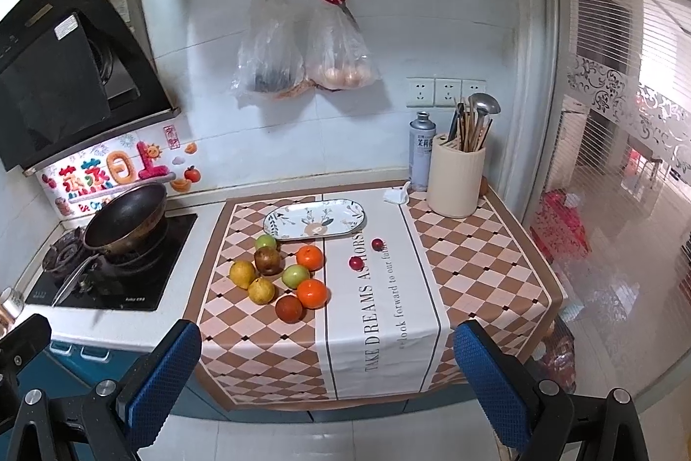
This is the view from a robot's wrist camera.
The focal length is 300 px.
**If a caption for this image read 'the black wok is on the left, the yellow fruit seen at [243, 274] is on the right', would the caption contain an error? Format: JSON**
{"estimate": "no"}

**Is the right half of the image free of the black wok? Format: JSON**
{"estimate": "yes"}

